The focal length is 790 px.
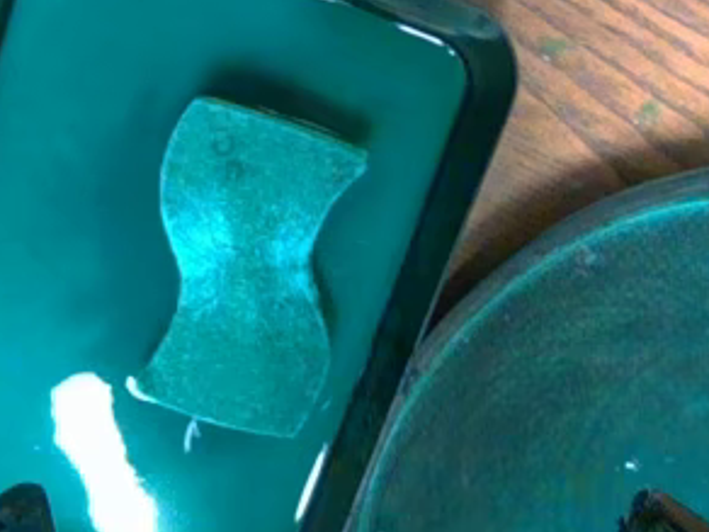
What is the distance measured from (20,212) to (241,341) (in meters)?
0.099

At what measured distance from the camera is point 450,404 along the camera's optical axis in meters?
0.334

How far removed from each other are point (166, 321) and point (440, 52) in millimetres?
152

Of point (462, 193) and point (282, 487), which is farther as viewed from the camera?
point (282, 487)

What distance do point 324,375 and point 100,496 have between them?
110 mm

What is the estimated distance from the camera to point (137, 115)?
0.982ft

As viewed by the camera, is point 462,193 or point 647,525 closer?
point 647,525

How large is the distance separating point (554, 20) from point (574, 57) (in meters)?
0.017

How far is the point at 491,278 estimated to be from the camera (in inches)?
12.47

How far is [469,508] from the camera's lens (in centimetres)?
34.4

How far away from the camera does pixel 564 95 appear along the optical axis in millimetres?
322

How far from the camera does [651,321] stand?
33.9cm

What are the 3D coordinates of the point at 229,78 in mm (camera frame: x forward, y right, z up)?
(301, -48, 72)

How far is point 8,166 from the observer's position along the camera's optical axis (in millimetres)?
296

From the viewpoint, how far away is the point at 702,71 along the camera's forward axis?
12.87 inches

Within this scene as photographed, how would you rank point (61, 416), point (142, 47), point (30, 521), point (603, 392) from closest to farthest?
1. point (30, 521)
2. point (142, 47)
3. point (61, 416)
4. point (603, 392)

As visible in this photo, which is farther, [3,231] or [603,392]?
[603,392]

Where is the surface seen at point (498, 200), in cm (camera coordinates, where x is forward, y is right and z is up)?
(32.6, 5.9, 2.7)

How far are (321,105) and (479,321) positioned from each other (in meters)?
0.109

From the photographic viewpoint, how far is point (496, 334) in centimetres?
33.1

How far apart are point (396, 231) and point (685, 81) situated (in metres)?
0.136

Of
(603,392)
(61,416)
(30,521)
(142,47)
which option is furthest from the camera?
(603,392)

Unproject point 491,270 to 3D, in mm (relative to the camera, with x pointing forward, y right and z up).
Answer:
(329, 56, -2)
